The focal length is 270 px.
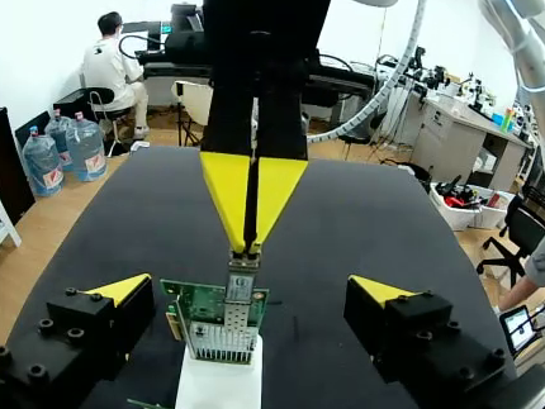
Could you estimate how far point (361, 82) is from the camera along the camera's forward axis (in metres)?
0.14

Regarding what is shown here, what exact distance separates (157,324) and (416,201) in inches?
20.72

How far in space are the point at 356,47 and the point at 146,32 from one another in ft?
7.51

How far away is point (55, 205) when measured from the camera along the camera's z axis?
132.0cm

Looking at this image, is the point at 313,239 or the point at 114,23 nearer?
the point at 313,239

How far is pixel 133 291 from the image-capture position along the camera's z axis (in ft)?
0.28

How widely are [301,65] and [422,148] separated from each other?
208.9 cm

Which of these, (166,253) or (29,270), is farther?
(29,270)

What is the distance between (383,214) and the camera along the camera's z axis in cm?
47.3

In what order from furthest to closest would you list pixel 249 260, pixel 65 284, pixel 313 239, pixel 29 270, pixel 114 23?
pixel 114 23, pixel 29 270, pixel 313 239, pixel 65 284, pixel 249 260

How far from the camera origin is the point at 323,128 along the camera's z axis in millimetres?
2722

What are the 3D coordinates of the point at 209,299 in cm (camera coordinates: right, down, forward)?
(-3.8, 6.0, 15.7)

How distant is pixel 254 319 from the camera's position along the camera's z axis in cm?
17.1

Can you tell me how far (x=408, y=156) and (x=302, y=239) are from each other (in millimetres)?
2625

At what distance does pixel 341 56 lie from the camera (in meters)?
2.52

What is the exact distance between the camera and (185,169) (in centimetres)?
51.7

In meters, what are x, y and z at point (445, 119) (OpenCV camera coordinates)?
(1.236, -0.559, 1.524)

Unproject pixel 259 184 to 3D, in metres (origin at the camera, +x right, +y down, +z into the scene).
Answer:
(-0.005, -0.008, 0.110)

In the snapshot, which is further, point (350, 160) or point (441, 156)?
point (350, 160)

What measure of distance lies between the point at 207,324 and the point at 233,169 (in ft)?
0.40

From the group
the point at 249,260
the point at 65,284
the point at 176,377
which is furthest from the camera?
the point at 65,284

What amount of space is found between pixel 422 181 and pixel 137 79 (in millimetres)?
2316

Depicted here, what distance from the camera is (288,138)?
0.12 metres
